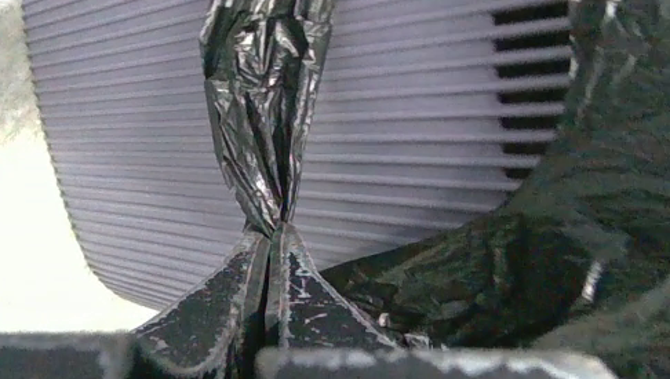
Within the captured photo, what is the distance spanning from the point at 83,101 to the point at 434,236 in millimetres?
152

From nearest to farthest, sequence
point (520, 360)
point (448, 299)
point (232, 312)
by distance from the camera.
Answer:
1. point (520, 360)
2. point (232, 312)
3. point (448, 299)

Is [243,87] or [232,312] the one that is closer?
[232,312]

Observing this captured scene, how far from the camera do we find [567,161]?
11.9 cm

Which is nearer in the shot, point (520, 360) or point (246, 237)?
point (520, 360)

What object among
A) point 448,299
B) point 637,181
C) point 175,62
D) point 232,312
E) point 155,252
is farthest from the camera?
point 155,252

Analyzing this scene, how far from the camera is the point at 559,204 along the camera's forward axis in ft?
0.401

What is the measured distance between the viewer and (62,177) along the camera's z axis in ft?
0.814

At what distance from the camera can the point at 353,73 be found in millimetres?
141

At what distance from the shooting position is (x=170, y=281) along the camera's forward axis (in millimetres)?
233

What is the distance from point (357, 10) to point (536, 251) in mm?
66

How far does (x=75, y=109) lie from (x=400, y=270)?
15.2cm

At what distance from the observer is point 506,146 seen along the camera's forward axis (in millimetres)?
130

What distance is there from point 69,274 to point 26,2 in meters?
0.118

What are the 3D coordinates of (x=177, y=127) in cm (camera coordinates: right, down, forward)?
(-5.3, -2.1, 19.5)

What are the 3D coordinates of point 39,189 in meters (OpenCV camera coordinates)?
(-0.126, 0.000, 0.245)

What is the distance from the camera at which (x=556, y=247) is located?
0.124 metres

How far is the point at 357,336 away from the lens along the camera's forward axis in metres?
0.080

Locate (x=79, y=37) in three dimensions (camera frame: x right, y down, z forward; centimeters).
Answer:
(-9.5, -5.6, 21.3)

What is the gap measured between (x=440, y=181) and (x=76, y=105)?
15.5cm

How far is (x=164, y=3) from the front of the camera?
0.592 feet

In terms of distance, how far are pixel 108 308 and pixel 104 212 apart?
0.060 meters

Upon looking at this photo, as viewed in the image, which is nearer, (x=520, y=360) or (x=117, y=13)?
(x=520, y=360)
